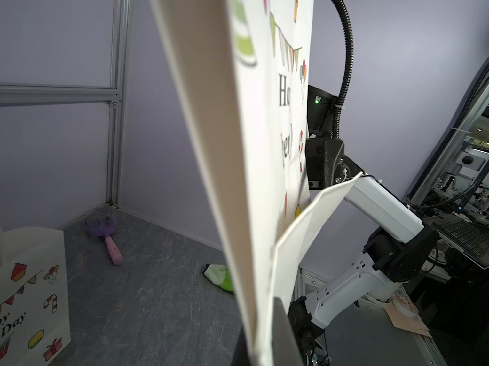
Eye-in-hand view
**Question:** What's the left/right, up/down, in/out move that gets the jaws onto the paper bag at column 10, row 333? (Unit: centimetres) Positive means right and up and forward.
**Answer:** (-36.2, -22.8, 12.8)

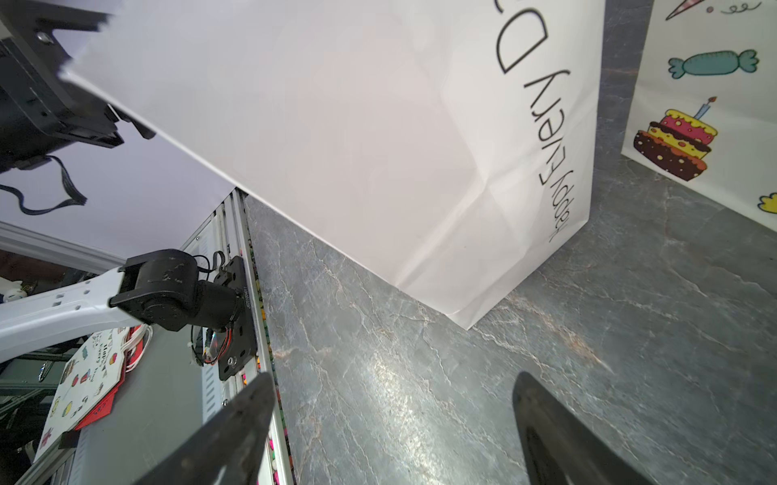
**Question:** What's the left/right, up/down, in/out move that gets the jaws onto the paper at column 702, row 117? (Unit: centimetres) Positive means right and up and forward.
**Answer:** (20.1, 7.4, 12.8)

